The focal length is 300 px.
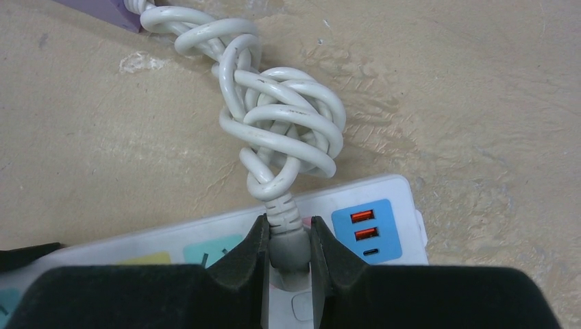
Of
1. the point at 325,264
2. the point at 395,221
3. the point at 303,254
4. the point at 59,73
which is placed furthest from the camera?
the point at 59,73

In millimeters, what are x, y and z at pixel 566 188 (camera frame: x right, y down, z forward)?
(184, 14, 200)

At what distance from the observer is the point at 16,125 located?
0.190m

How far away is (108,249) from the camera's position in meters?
0.161

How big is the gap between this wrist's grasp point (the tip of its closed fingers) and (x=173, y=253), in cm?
7.0

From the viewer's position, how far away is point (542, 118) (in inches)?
7.88

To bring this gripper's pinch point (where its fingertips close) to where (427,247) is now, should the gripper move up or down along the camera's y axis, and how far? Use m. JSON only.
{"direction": "down", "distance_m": 0.026}

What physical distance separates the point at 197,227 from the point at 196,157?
2.03 inches

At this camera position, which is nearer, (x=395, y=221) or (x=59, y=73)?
(x=395, y=221)

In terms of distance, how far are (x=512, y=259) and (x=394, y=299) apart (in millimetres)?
210

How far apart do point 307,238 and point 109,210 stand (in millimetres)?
138

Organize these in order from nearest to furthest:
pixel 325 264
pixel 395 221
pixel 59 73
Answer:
pixel 325 264, pixel 395 221, pixel 59 73

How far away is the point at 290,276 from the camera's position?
0.137 m

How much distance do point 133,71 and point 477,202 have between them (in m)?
0.244

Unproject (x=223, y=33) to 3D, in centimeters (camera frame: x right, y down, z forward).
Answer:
(-3.8, -7.0, 15.2)

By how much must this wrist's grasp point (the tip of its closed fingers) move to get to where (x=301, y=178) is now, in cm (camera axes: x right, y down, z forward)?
(0.5, -2.0, 4.4)

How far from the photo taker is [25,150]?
190 millimetres

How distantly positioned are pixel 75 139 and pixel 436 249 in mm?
248

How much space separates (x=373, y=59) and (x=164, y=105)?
14.2 centimetres

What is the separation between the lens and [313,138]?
5.53 inches

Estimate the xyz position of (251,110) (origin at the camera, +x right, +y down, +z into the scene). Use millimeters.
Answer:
(-20, -26, 135)

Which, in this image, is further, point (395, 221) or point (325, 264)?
point (395, 221)

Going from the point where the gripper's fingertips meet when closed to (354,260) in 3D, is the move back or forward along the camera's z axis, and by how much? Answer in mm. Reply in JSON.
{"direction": "back", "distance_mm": 60}

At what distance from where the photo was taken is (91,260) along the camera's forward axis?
6.35 inches

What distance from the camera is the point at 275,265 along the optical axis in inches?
5.34

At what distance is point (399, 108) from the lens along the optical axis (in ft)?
0.648

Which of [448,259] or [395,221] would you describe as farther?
[448,259]
